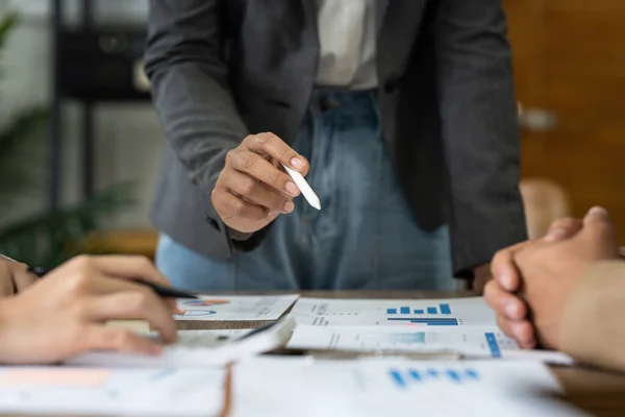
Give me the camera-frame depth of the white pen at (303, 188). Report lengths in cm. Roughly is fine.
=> around 113 centimetres
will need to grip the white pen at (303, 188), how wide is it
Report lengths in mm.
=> around 9 millimetres
